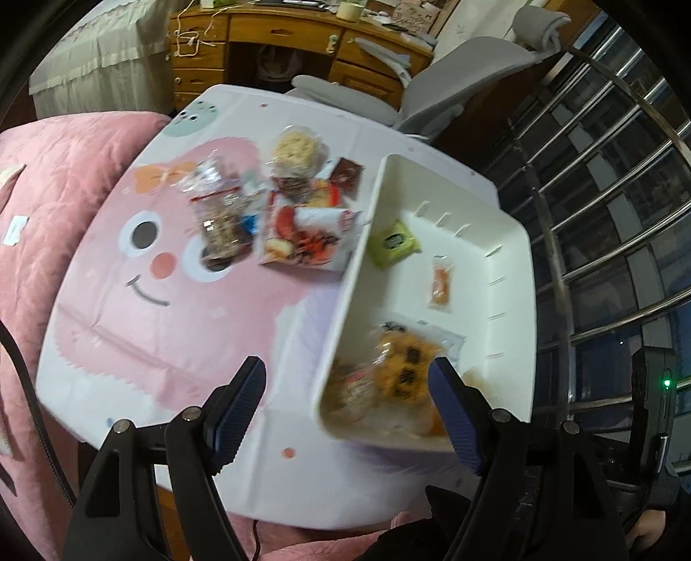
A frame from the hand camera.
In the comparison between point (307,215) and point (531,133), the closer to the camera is point (307,215).
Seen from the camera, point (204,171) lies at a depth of 27.2 centimeters.
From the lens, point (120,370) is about 21.3 centimeters away.
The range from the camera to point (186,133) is 33.6 centimeters.
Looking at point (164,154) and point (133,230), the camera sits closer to point (133,230).
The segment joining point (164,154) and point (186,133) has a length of 5.8 centimeters.
